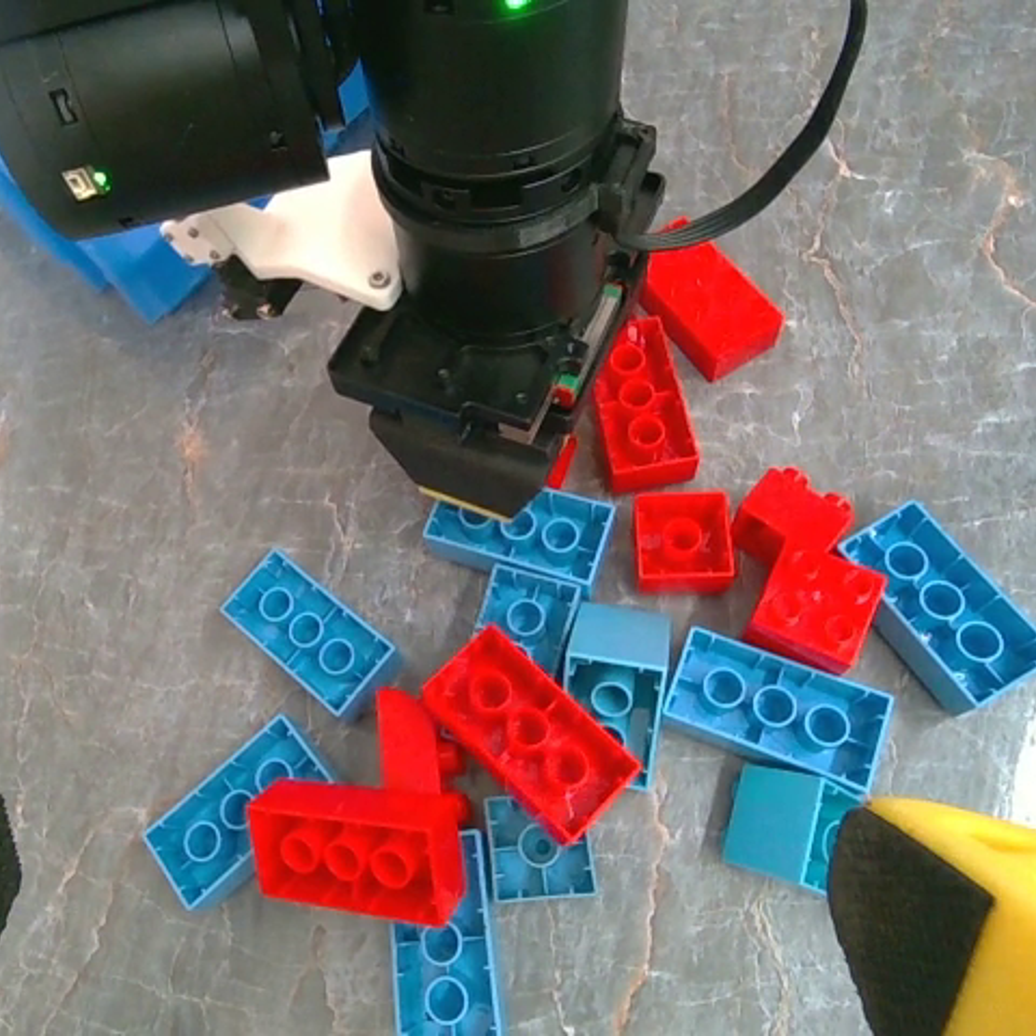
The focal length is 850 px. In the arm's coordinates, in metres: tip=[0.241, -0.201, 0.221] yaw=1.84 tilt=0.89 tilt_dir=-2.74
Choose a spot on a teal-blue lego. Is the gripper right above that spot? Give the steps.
Teal-blue lego: pixel (784, 819)
Going straight down, the gripper lands at: (533, 877)
Offset right in the picture ≈ 0.076 m
Offset up in the picture ≈ 0.015 m
Picture right, in the arm's axes = (cos(yaw), sin(yaw)) = (cos(1.84), sin(1.84)) = (-0.266, 0.964)
Picture up, in the arm's axes = (-sin(yaw), cos(yaw)) = (-0.964, -0.266)
Move = offset right · picture right + offset up · picture up = 0.076 · (-0.266, 0.964) + 0.015 · (-0.964, -0.266) = (-0.035, 0.069) m
Goal = tip + move = (0.241, -0.201) + (-0.035, 0.069) = (0.206, -0.132) m
Distance to move = √((-0.035)² + 0.069²) = 0.077 m
Lined up (within 0.02 m)? 0.077 ≥ 0.02, so no
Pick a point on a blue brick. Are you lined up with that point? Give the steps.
Blue brick: pixel (957, 631)
Going straight down, the gripper lands at: (533, 877)
Offset right in the picture ≈ 0.139 m
Offset up in the picture ≈ 0.070 m
Picture right, in the arm's axes = (cos(yaw), sin(yaw)) = (cos(1.84), sin(1.84)) = (-0.266, 0.964)
Picture up, in the arm's axes = (-sin(yaw), cos(yaw)) = (-0.964, -0.266)
Move = offset right · picture right + offset up · picture up = 0.139 · (-0.266, 0.964) + 0.070 · (-0.964, -0.266) = (-0.104, 0.115) m
Goal = tip + move = (0.241, -0.201) + (-0.104, 0.115) = (0.137, -0.086) m
Distance to move = √((-0.104)² + 0.115²) = 0.155 m
Lined up (within 0.02 m)? 0.155 ≥ 0.02, so no
